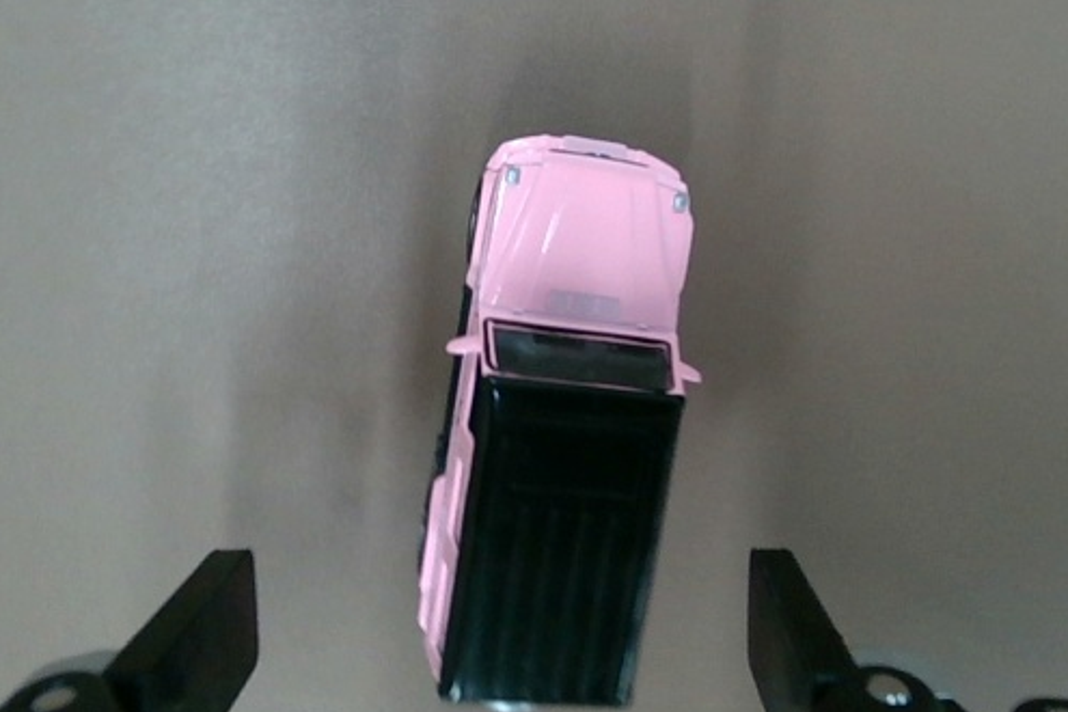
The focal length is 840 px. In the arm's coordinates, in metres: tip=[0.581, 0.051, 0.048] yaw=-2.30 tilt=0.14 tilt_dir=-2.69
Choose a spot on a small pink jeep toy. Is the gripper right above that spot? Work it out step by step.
Small pink jeep toy: at (562, 454)
Spot straight below the gripper: (502, 551)
Error right in the image ~ 0.012 m
Error up in the image ~ 0.021 m
Image right, in the arm's axes = (cos(yaw), sin(yaw)) = (cos(-2.30), sin(-2.30)) = (-0.666, -0.746)
Image up, in the arm's axes = (-sin(yaw), cos(yaw)) = (0.746, -0.666)
Move = error right * image right + error up * image up = 0.012 * (-0.666, -0.746) + 0.021 * (0.746, -0.666) = (0.008, -0.023) m
New position = tip + move = (0.581, 0.051) + (0.008, -0.023) = (0.589, 0.028) m
Distance to move = sqrt(0.008**2 + (-0.023)**2) = 0.024 m
Lined up (within 0.02 m)? 0.024 >= 0.02, so no
